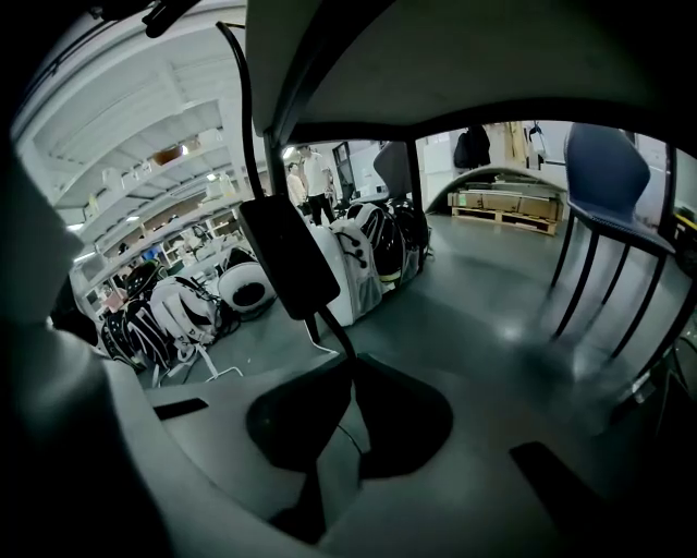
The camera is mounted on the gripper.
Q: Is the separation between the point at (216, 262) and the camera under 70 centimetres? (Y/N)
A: N
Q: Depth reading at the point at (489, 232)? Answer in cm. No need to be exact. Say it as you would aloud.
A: one hundred nineteen centimetres
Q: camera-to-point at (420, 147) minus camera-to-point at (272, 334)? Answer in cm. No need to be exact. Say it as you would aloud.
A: one hundred fifty-eight centimetres
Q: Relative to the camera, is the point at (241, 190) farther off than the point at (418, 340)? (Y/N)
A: Y
